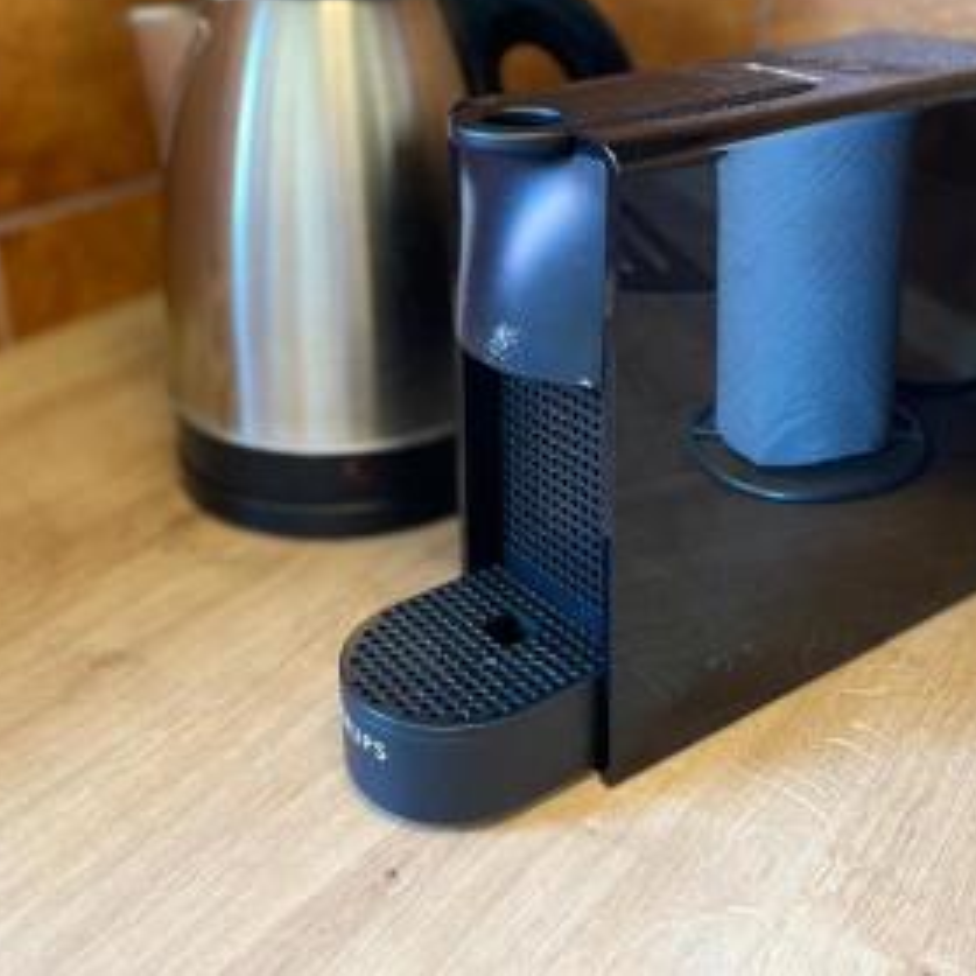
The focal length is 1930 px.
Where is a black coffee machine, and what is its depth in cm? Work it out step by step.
Pixel: (711, 400)
Endpoints: (425, 820), (956, 43)
Size in the image = √((956 − 425)² + (820 − 43)²) = 941 px
Physical size ≈ 30.3 cm
Depth = focal length × physical size ÷ size in the image = 1930 × 30.3 ÷ 941 = 62.1 cm
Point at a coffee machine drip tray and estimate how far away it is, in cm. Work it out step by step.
Pixel: (467, 701)
Endpoints: (344, 746), (599, 655)
Size in the image = √((599 − 344)² + (746 − 655)²) = 271 px
Physical size ≈ 8.6 cm
Depth = focal length × physical size ÷ size in the image = 1930 × 8.6 ÷ 271 = 61.2 cm
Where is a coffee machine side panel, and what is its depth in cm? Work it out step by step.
Pixel: (841, 519)
Endpoints: (617, 778), (946, 106)
Size in the image = √((946 − 617)² + (778 − 106)²) = 748 px
Physical size ≈ 24.8 cm
Depth = focal length × physical size ÷ size in the image = 1930 × 24.8 ÷ 748 = 64.0 cm
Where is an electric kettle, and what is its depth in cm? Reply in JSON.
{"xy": [327, 215], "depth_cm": 72.3}
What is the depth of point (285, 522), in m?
0.769
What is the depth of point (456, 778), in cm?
60.0
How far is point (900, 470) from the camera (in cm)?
67.3
